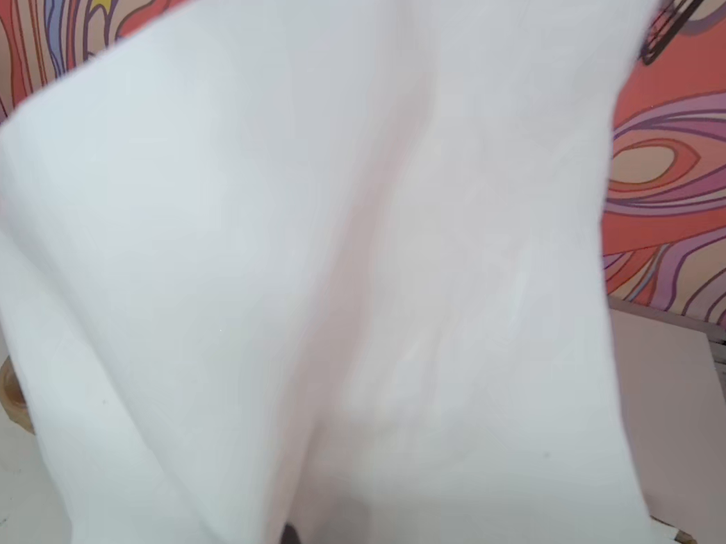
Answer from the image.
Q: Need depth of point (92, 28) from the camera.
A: 0.543 meters
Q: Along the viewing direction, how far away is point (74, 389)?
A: 0.101 meters
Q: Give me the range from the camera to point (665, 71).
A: 0.540 meters
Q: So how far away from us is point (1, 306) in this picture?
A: 0.096 meters
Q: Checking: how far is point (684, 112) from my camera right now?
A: 0.567 meters
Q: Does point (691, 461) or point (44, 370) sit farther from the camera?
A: Point (691, 461)
